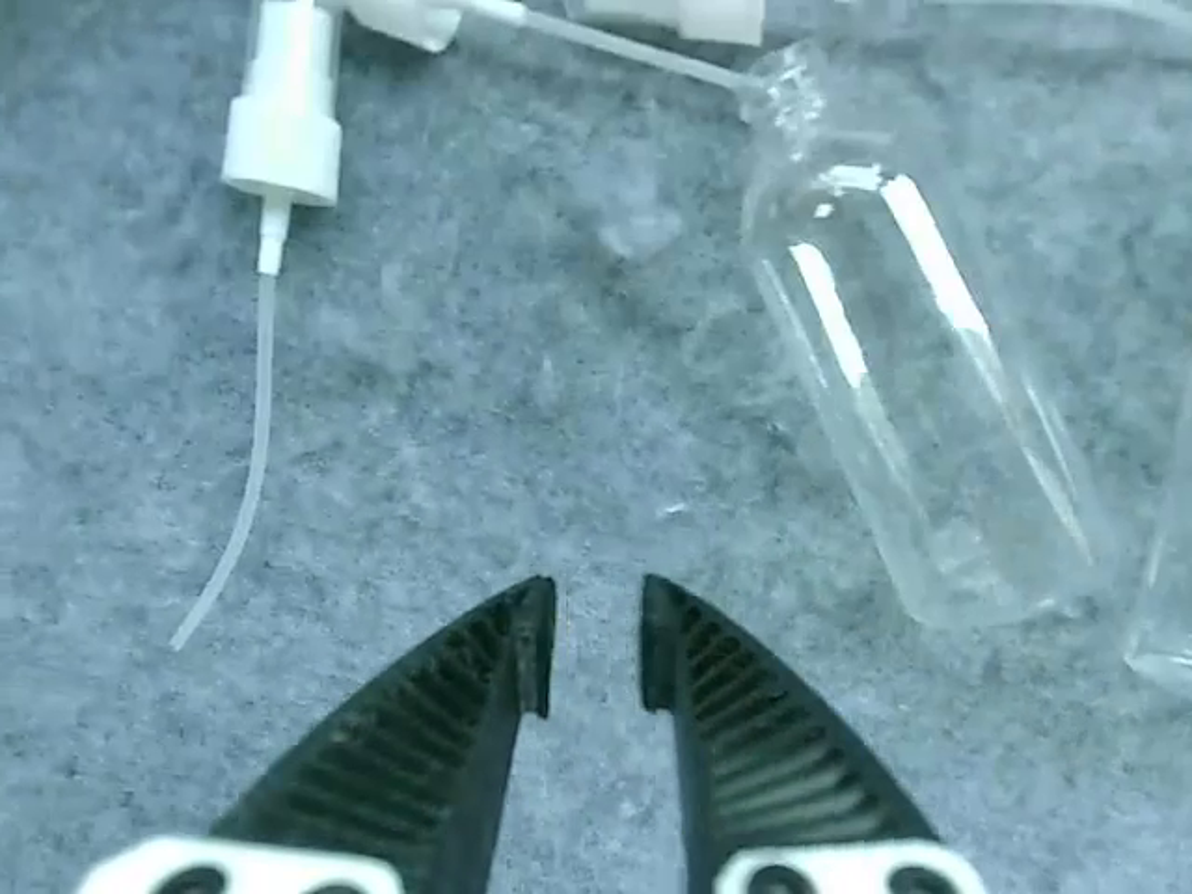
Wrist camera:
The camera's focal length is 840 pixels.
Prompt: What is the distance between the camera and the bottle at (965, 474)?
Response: 18.5 centimeters.

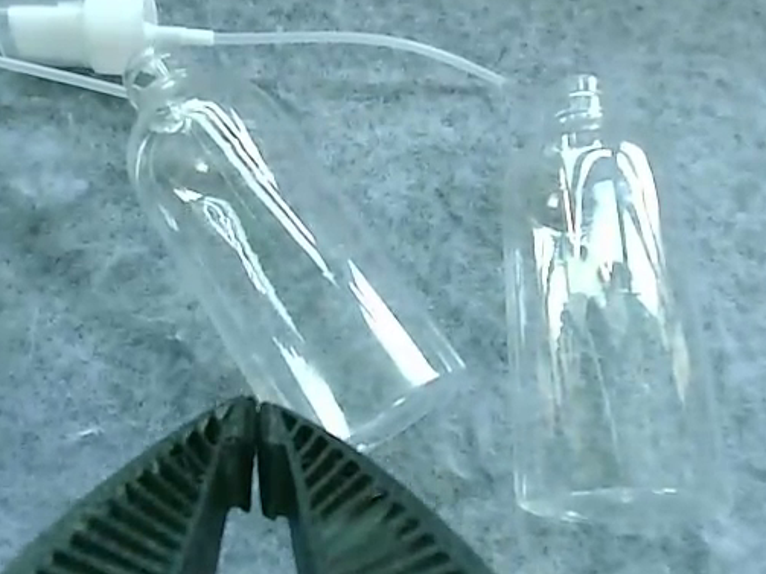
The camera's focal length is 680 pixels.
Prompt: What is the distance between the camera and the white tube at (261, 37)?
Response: 21.0 centimeters.

